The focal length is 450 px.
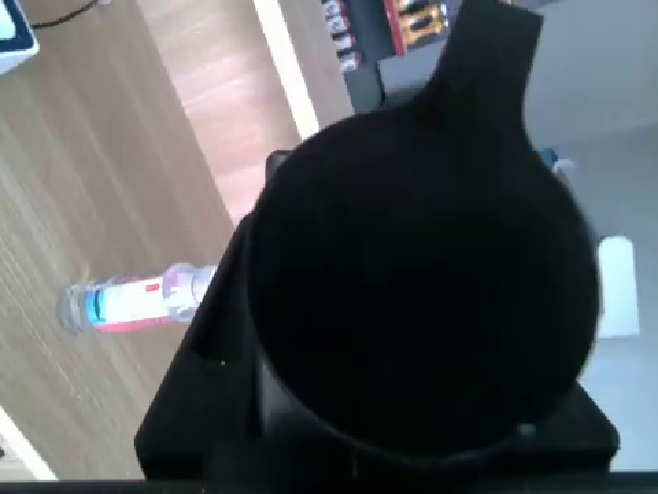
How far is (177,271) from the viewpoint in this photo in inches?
15.82

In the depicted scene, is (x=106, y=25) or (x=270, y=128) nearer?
(x=106, y=25)

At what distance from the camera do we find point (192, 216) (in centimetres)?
68.5

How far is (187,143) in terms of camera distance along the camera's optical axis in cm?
69.7

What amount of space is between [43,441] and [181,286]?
21.7 cm

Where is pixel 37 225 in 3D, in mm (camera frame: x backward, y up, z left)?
(-447, 22, 301)

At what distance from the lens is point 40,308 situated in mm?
438

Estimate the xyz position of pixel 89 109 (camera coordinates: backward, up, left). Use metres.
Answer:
(-0.531, 0.169, 0.292)

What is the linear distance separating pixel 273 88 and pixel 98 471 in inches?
21.77

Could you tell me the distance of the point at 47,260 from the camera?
453mm

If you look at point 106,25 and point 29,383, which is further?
point 106,25

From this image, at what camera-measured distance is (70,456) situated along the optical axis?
445 millimetres

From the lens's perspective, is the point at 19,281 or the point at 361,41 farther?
the point at 361,41

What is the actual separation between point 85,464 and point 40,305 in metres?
0.176

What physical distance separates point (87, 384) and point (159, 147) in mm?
338

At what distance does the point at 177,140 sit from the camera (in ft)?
2.220

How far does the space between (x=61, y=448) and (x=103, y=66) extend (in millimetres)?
453

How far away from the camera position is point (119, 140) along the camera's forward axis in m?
0.568

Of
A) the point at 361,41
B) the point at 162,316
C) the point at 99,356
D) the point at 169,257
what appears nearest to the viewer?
the point at 162,316

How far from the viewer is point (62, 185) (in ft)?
1.576

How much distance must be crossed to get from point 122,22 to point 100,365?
45.9 cm

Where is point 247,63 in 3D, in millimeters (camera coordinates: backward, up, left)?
(-674, 278, 123)

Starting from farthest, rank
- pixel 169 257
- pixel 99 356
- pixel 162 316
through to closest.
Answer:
pixel 169 257
pixel 99 356
pixel 162 316
